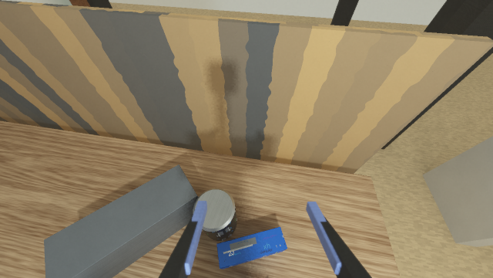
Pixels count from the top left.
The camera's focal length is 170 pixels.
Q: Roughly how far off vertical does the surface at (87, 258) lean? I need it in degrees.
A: about 90 degrees
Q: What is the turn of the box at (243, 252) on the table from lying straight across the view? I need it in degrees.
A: about 14 degrees
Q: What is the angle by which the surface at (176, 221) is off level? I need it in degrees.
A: about 90 degrees
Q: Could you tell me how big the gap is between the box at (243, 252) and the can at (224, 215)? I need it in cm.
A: about 1 cm
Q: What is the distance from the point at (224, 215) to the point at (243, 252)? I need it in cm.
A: about 8 cm
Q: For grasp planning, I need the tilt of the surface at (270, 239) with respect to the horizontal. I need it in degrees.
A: about 0 degrees
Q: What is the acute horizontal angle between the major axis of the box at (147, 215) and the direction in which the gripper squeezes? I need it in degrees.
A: about 37 degrees
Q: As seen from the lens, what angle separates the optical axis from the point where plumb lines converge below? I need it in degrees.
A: about 38 degrees
